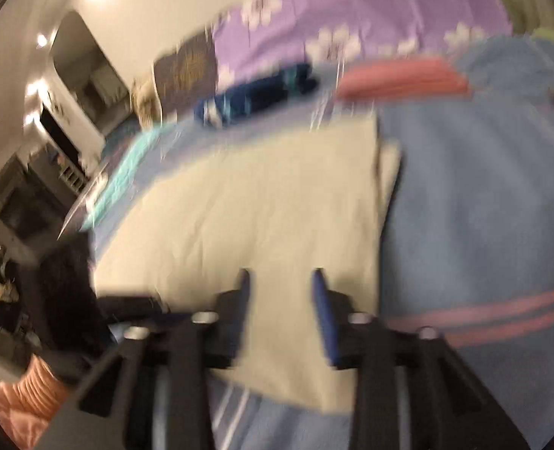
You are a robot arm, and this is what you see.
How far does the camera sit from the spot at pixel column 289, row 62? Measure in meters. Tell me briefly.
Looking through the camera, the spot at pixel column 289, row 62 is about 0.811 m away.
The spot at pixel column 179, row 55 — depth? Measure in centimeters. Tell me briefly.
The distance from the camera to the spot at pixel column 179, row 55 is 101.4 cm.
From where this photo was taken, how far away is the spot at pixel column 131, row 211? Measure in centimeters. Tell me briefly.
The spot at pixel column 131, row 211 lies at roughly 44.0 cm from the camera.
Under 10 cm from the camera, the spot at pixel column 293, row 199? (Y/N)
N
